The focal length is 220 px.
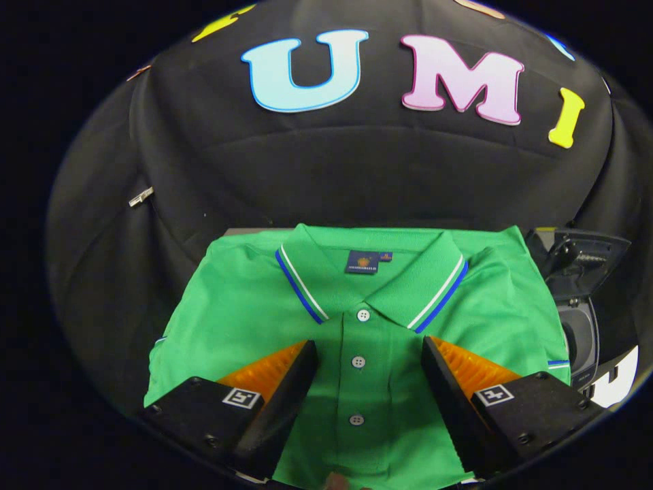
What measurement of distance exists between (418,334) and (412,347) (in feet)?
0.042

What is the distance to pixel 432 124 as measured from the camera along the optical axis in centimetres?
48.7

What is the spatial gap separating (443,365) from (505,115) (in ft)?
2.451

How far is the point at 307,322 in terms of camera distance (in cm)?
17.0

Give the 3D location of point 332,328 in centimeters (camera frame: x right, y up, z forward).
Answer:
(0.3, -7.4, 16.2)

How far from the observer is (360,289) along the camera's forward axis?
0.183m

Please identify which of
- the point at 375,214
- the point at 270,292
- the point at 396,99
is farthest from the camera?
the point at 375,214

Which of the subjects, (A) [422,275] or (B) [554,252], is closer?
(A) [422,275]

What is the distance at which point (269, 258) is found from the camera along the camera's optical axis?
0.230 metres

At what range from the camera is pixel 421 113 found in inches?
18.49

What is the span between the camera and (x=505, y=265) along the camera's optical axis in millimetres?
157

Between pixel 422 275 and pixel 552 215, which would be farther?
pixel 552 215

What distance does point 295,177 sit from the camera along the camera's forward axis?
66.9 cm

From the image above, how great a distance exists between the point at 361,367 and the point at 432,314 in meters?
0.070

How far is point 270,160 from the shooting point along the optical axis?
61.9 centimetres

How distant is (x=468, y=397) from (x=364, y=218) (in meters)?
0.742

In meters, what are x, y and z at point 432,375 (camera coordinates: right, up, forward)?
(0.058, -0.088, 0.097)
